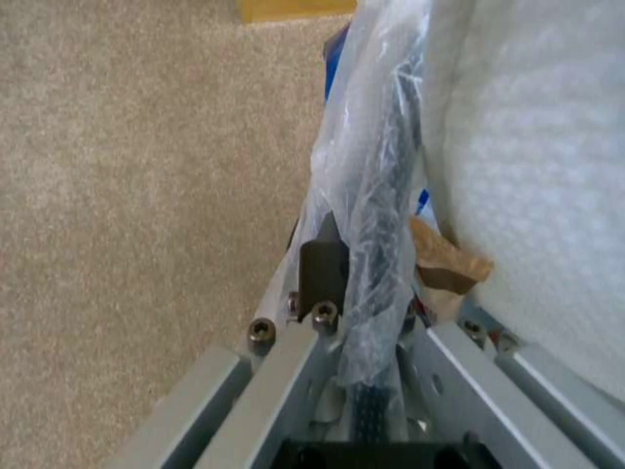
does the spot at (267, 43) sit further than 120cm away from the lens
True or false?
false
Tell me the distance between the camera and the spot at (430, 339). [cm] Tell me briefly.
I'd say 8.8cm.
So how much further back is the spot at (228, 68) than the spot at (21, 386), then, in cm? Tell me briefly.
Something like 17.8cm.
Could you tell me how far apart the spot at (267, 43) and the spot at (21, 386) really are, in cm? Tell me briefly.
I'd say 50.6cm.
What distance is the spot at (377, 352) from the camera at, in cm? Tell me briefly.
Roughly 9.6cm.
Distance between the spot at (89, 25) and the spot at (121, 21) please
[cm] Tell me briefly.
Roughly 4.5cm.
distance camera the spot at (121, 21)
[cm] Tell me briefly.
I'd estimate 50.2cm.
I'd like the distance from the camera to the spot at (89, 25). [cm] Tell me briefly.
48.6cm, roughly.
